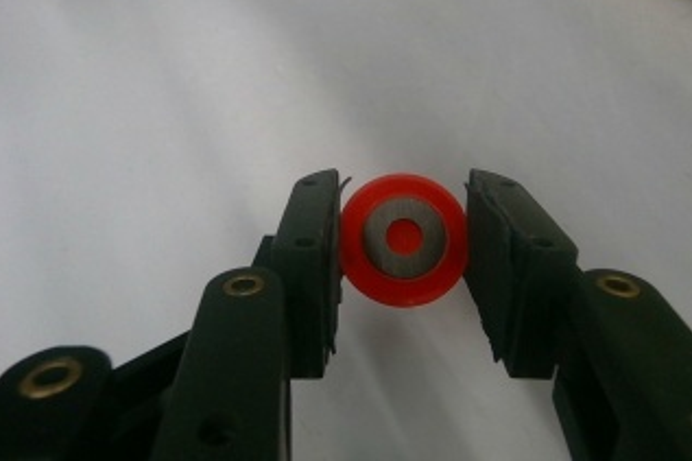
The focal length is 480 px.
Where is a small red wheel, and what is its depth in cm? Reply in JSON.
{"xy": [402, 219], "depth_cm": 9.0}
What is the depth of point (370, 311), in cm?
12.9
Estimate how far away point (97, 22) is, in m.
0.179
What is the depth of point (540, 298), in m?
0.072
